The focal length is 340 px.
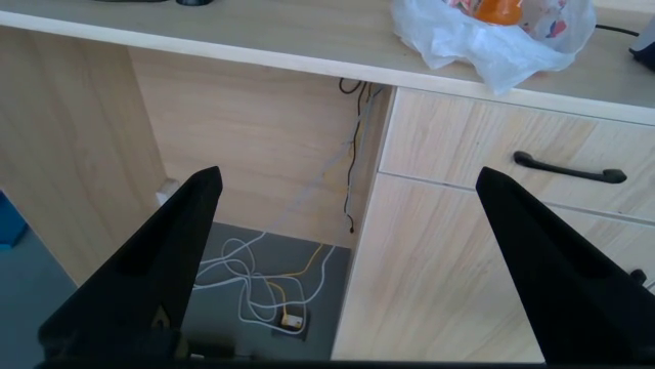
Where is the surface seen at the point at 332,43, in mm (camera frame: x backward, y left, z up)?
(-444, -5, 190)

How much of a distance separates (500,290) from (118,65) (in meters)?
1.115

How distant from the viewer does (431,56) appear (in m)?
0.389

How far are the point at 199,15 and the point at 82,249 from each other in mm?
873

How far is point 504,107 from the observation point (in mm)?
400

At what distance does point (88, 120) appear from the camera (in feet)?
2.982

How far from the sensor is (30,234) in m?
1.391

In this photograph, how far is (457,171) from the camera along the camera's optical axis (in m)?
0.473

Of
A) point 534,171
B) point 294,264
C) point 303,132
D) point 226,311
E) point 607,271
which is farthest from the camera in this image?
point 294,264

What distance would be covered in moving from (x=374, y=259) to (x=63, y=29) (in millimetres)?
575

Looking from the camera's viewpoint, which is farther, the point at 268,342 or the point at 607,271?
the point at 268,342

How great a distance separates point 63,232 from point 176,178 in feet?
1.413

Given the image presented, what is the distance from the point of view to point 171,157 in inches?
49.06

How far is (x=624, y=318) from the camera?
0.071m

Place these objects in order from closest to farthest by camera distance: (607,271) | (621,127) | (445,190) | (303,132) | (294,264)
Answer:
(607,271) → (621,127) → (445,190) → (303,132) → (294,264)

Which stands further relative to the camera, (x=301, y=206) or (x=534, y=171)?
(x=301, y=206)

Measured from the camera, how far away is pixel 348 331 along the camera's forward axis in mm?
851

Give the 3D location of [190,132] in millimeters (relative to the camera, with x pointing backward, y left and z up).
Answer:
(-1150, 462, 192)

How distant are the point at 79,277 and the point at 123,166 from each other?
0.361 metres

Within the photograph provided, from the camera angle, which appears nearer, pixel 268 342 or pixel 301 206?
pixel 268 342

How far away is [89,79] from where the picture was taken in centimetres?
88.4

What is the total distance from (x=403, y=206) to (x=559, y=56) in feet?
0.890

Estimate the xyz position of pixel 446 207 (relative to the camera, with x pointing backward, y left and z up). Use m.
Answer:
(-0.519, -0.180, -0.027)
